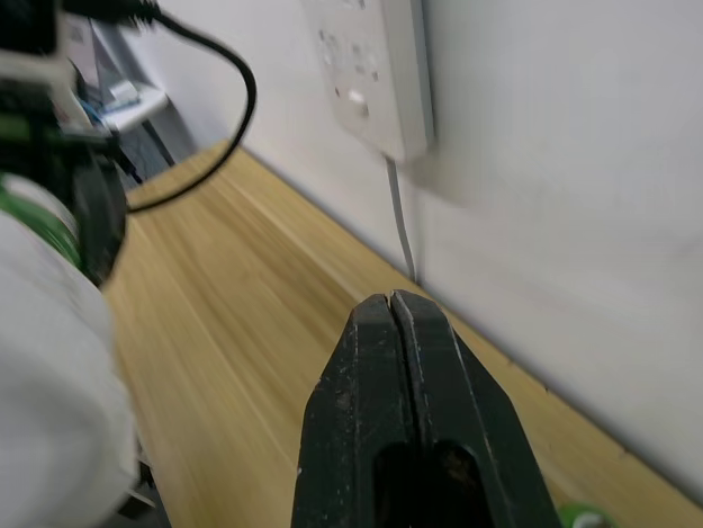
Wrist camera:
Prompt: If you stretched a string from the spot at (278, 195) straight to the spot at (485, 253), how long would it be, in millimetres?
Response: 338 mm

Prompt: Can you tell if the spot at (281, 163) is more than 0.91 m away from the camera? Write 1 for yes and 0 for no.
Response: 0

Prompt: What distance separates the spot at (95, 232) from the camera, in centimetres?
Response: 16.6 cm

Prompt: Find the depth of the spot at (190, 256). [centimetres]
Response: 54.5 cm

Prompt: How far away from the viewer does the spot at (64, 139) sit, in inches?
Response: 6.2 in

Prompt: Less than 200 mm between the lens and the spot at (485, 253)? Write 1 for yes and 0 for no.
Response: 0

